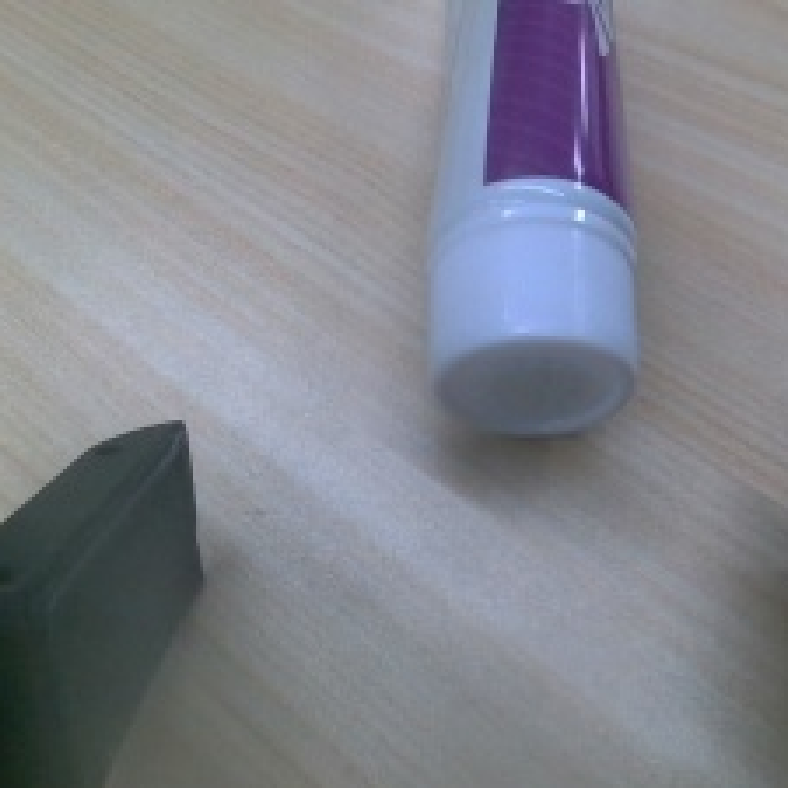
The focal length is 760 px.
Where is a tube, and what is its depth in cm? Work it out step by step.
Position in the image: (530, 222)
Opposite edges: (436, 218), (628, 218)
Size in the image = 628 - 436 = 192 px
True size ≈ 2.5 cm
Distance from the camera = focal length · true size / size in the image = 760 · 2.5 / 192 = 9.9 cm
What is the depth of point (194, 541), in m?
0.10
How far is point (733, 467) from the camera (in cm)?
11.3
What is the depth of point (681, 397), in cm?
11.8
